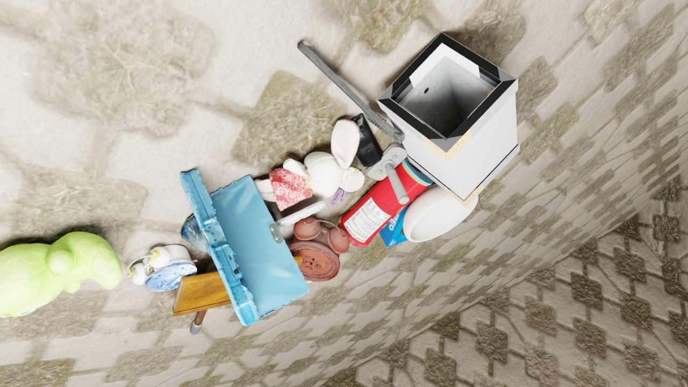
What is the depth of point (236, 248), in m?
0.675
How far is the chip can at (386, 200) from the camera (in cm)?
103.8
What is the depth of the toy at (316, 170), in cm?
82.7
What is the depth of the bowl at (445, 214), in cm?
106.6
